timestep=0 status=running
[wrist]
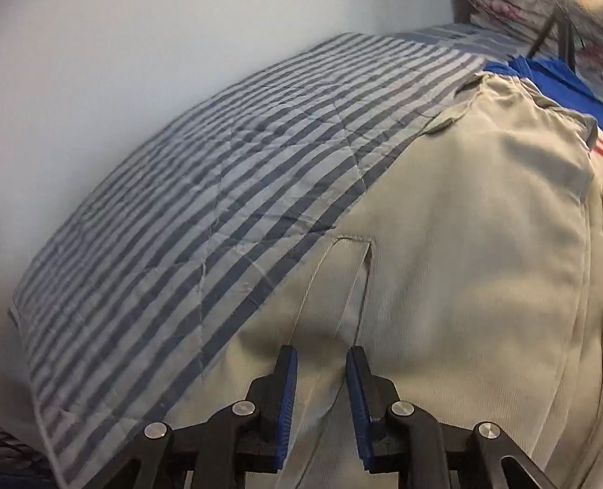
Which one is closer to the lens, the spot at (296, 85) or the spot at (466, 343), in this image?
spot at (466, 343)

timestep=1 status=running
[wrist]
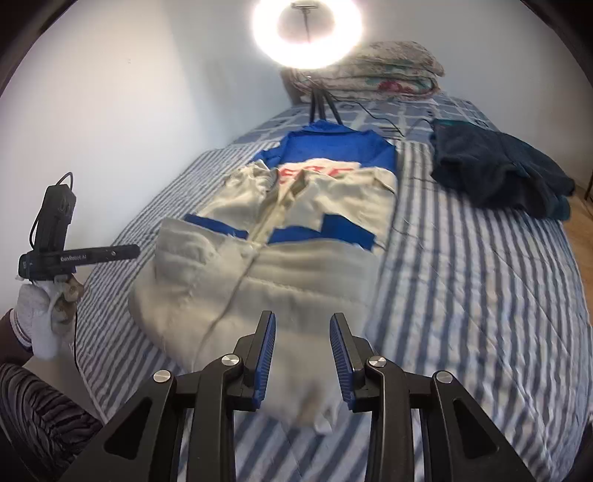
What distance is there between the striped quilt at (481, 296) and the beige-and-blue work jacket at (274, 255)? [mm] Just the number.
224

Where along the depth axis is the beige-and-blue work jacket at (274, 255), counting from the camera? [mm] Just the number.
237

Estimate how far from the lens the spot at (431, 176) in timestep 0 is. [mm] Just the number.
150

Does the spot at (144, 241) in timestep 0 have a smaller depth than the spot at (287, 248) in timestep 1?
Yep.

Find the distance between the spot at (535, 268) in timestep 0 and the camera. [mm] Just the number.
104

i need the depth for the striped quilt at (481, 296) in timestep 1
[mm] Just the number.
173

